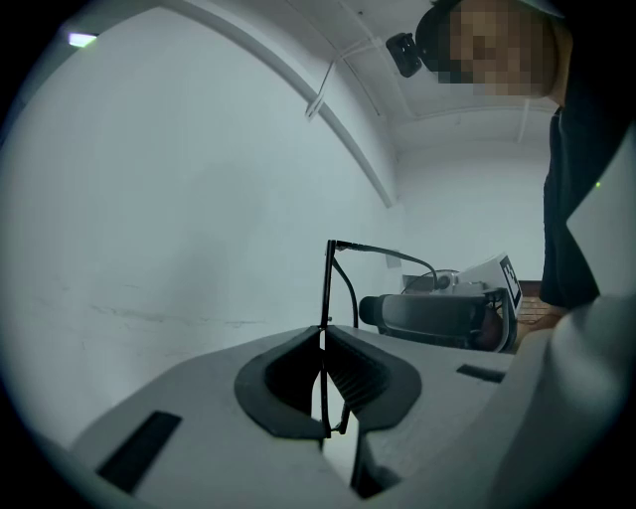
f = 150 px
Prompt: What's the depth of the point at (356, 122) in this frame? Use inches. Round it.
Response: It's 36in away.

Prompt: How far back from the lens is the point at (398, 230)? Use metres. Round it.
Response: 1.47m.

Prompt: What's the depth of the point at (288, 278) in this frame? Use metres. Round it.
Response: 0.57m.

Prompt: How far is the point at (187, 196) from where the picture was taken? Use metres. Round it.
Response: 0.31m or so.

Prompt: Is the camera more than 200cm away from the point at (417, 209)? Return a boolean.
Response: false

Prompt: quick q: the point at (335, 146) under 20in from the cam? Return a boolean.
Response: false

